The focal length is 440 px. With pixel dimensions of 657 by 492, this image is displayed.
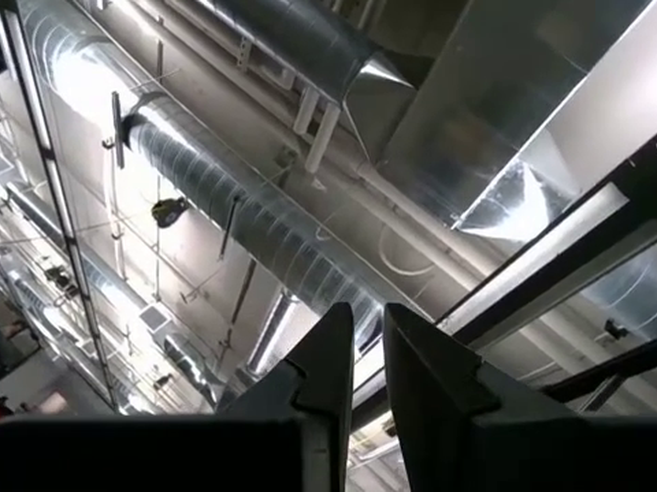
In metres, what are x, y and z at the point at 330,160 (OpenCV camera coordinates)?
(0.013, -0.523, 2.724)

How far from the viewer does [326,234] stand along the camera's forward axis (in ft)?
9.611

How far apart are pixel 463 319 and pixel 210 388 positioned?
4470 millimetres

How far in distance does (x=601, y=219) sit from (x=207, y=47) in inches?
108.74

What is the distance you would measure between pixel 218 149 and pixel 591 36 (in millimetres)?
2402

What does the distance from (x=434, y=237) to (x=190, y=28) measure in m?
2.213

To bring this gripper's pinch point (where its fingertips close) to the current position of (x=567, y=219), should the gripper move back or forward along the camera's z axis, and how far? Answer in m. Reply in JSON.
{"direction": "forward", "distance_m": 1.205}

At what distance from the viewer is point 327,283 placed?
283.4 cm

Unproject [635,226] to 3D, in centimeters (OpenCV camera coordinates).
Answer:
(80.7, -5.2, 114.3)

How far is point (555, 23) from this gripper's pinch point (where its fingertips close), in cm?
142.7

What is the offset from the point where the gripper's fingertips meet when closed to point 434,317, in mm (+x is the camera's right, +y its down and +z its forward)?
(658, 434, 2677)

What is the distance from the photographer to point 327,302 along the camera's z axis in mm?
2874

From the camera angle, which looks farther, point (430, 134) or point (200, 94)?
point (200, 94)

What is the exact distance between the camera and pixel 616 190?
3.787ft

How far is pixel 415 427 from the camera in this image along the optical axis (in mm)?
79

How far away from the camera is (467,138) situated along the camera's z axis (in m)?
1.576

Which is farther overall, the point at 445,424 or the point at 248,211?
the point at 248,211

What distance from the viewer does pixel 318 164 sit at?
2702mm

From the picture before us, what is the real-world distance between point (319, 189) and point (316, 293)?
682mm

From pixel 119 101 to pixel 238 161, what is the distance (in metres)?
0.961

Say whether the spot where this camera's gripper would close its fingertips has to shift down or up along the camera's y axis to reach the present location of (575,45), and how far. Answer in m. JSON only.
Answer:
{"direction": "up", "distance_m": 0.581}

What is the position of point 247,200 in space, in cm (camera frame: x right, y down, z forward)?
(-53.7, -30.3, 294.9)

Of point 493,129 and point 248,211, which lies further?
point 248,211

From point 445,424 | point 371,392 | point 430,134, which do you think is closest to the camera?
point 445,424

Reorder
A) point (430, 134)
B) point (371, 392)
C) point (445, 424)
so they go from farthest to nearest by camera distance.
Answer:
1. point (371, 392)
2. point (430, 134)
3. point (445, 424)

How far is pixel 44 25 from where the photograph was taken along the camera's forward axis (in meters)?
3.123

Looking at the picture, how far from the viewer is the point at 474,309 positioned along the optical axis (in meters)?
1.714
